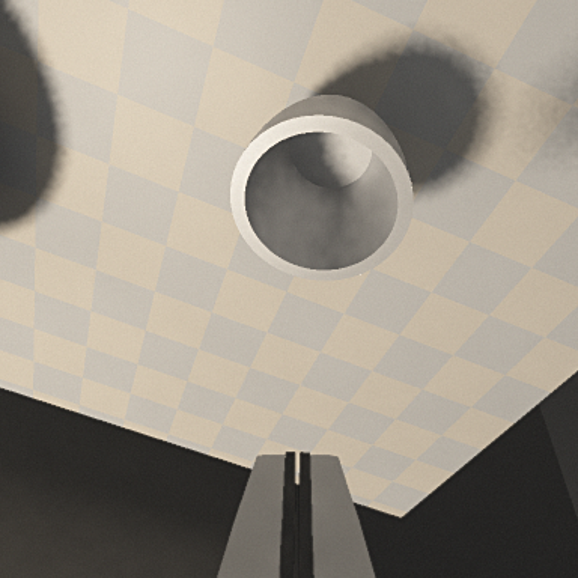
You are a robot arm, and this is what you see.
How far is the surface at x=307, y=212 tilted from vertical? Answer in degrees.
13
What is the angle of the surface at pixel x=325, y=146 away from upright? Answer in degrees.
90
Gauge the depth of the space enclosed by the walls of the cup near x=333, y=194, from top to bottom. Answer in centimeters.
5
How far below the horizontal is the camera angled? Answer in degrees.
51
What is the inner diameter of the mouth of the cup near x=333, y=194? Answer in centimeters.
5
